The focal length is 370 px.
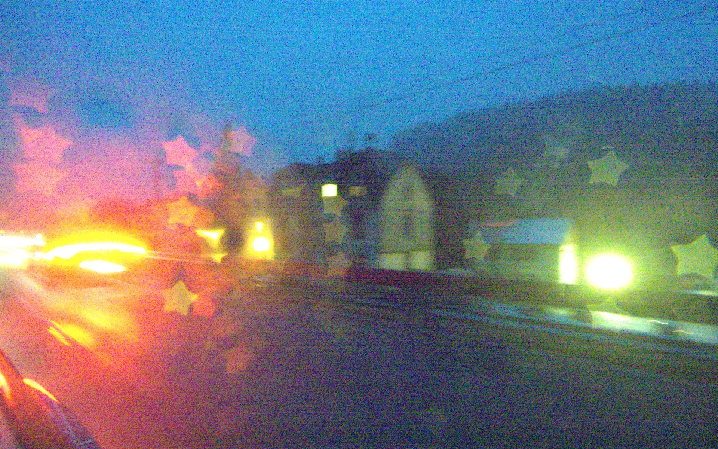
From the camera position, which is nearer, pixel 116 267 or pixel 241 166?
pixel 116 267

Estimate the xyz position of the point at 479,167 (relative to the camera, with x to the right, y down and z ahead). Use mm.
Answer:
(11869, -5073, 35021)

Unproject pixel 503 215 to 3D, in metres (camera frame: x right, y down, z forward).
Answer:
(13.81, -0.67, 34.36)

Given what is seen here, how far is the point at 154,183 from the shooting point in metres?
25.8

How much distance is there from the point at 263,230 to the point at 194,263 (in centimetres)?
3705

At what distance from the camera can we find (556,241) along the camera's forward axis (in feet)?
129

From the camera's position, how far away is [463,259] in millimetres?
33839

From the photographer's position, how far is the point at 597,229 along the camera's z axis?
68.3 meters

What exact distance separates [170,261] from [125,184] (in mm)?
1912

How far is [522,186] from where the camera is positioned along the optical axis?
3393 cm

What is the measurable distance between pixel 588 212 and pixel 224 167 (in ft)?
218

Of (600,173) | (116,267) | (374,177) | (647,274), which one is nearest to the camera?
(116,267)

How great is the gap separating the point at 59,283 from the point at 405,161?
1031 inches

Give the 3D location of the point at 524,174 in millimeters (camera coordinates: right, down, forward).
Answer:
(15425, -4241, 33600)

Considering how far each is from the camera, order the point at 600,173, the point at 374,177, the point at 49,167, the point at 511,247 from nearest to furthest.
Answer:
the point at 49,167
the point at 374,177
the point at 511,247
the point at 600,173

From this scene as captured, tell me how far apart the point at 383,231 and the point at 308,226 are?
8413mm

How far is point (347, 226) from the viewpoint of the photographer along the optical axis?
29974mm

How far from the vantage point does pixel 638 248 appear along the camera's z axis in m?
65.0

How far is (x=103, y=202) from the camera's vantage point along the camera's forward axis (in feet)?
215

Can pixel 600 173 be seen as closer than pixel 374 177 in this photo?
No

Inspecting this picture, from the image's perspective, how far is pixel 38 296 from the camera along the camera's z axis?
8418 millimetres

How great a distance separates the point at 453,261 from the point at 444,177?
7819 mm

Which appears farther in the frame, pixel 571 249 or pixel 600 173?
pixel 600 173
